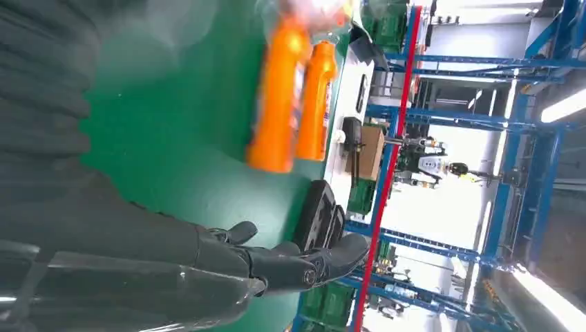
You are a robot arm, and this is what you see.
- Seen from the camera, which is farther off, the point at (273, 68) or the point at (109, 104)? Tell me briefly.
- The point at (273, 68) sits farther back.
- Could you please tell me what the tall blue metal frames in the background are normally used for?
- Frames like these are normally used to support shelves, equipment or work areas in a warehouse or workshop.
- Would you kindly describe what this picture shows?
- It shows a sideways view of a dark robotic arm and gripper by a green surface with orange bottle-like containers, in an industrial space with blue metal frames and a red bar.
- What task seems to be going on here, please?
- Possibly handling orange containers
